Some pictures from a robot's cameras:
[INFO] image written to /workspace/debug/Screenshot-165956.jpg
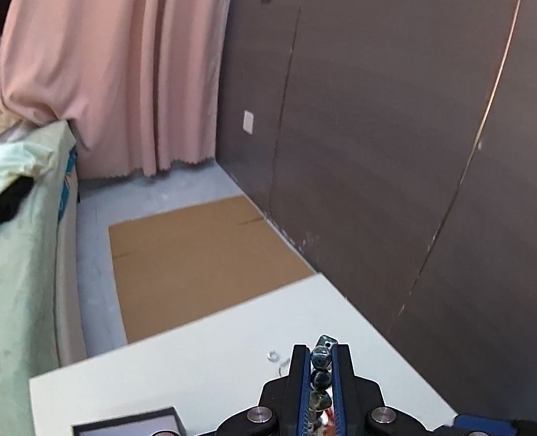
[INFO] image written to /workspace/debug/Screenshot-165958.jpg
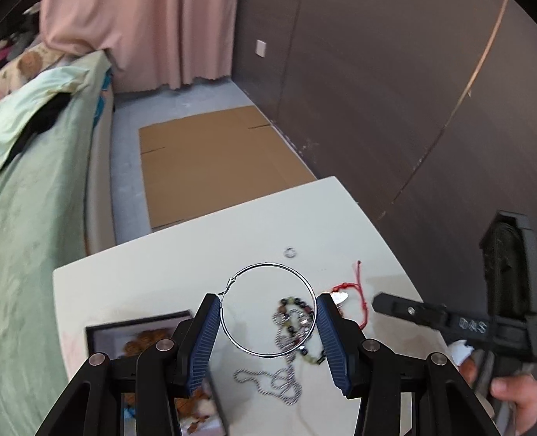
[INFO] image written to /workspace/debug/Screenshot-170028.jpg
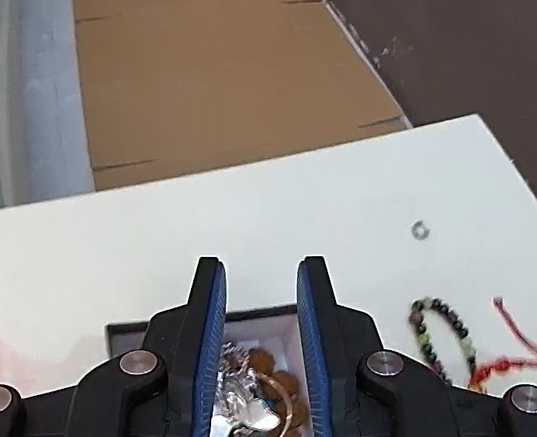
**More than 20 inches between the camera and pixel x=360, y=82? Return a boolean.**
True

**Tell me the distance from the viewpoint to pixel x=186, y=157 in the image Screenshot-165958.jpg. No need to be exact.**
40 inches.

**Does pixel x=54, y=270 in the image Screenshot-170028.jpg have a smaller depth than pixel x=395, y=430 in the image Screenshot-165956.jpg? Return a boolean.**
False

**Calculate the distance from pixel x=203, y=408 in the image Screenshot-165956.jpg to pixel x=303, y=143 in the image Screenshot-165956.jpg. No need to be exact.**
36 inches.

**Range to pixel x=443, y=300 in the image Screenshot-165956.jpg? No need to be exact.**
25 inches.

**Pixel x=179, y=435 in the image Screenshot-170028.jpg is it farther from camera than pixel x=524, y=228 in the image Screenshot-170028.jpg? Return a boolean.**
False

